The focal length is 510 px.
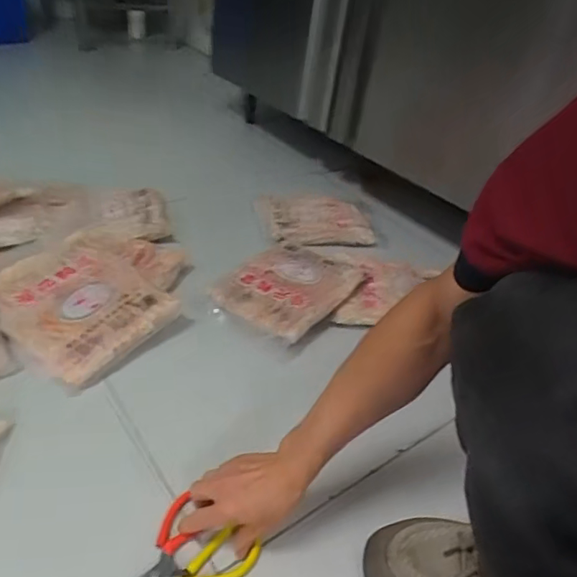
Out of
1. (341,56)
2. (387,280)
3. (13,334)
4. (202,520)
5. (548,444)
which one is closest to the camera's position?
(548,444)

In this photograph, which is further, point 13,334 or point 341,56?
point 341,56

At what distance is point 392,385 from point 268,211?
2.585 ft

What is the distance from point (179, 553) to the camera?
571mm

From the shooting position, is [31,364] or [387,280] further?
[387,280]

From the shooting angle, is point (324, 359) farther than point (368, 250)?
No

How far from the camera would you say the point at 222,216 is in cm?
143.9

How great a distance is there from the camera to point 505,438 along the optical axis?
0.307 m

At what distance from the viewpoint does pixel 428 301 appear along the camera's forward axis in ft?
1.506

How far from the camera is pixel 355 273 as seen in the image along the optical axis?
1.002 m

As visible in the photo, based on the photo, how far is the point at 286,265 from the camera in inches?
39.62

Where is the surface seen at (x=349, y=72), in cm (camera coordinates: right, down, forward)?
(17.7, -62.2, 146.0)

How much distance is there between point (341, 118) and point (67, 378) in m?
1.045

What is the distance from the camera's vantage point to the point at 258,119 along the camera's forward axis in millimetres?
1796

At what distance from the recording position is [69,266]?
85.4cm

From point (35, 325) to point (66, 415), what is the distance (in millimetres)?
157

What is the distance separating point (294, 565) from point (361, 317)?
0.464 metres

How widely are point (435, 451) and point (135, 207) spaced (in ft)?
2.549

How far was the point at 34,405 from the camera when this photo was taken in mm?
695

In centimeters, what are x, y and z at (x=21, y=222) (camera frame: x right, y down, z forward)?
(-50.4, -12.4, 95.8)

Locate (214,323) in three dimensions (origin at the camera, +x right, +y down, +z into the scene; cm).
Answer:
(-12.8, 6.0, 87.9)

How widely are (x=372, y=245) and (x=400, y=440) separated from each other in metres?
0.543

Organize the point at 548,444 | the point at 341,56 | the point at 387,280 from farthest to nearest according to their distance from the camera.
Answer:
the point at 341,56 > the point at 387,280 > the point at 548,444
